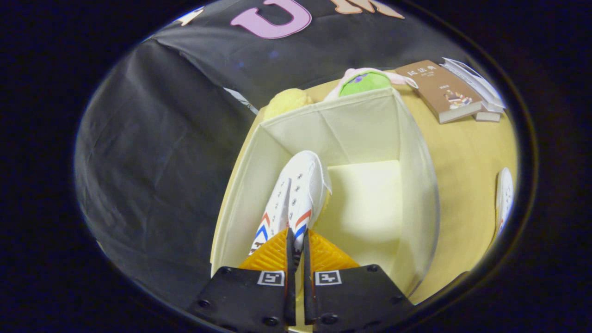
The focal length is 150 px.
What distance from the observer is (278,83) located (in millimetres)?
631

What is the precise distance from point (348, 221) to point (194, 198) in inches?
23.41

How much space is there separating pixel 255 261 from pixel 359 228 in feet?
0.643

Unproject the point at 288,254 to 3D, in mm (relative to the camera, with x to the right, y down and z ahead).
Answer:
(-8, 67, 93)

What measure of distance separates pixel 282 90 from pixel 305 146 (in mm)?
613

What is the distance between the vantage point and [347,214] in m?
0.246

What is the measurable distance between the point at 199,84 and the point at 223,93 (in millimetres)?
164

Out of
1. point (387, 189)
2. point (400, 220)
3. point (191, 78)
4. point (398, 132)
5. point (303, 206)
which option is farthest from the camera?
point (191, 78)

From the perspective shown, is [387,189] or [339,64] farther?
[339,64]

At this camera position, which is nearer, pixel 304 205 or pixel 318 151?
pixel 304 205

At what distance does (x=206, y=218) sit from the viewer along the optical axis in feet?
1.795

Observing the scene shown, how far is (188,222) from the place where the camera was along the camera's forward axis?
0.472m

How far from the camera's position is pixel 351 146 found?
226 mm

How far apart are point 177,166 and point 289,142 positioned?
0.534 m

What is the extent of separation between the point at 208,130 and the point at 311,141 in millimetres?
605

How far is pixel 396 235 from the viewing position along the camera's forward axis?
0.600 feet

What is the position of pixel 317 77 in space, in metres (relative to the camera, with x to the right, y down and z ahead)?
(0.082, -0.518, 0.585)

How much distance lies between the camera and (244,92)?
686mm

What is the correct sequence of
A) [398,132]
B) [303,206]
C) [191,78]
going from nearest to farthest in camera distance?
[303,206], [398,132], [191,78]

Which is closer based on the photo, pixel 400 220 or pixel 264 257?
pixel 264 257

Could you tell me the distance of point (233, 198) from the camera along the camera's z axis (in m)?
0.173

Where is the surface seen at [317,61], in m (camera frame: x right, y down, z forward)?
(0.077, -0.570, 0.497)

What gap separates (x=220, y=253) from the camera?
0.133 m
